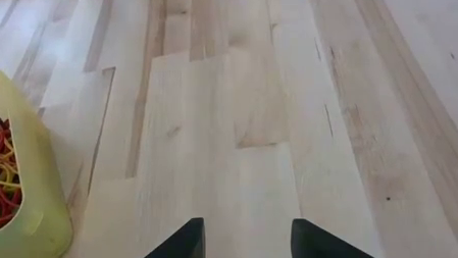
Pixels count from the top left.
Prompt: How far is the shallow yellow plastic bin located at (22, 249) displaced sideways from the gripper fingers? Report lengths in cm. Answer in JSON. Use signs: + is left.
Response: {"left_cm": 14.4}

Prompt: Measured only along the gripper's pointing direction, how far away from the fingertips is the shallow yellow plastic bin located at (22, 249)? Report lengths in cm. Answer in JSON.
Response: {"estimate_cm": 9.6}

